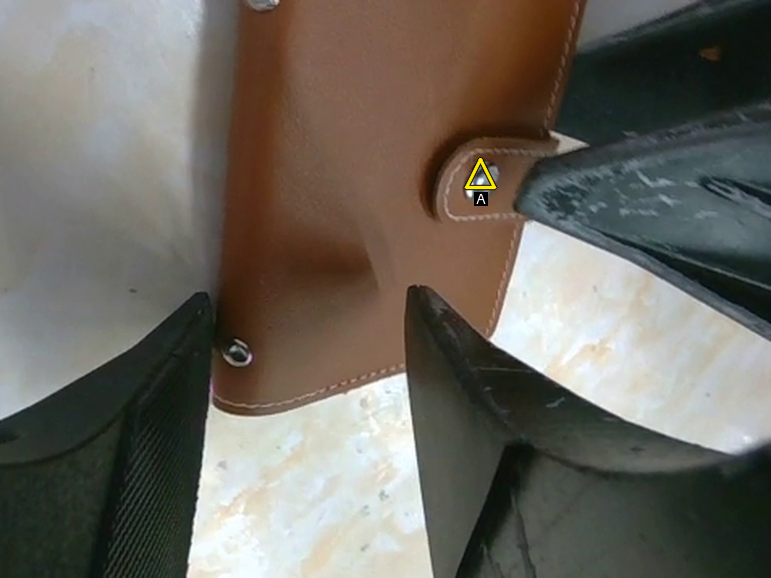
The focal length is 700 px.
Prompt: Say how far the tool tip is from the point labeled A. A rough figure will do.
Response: about 5 centimetres

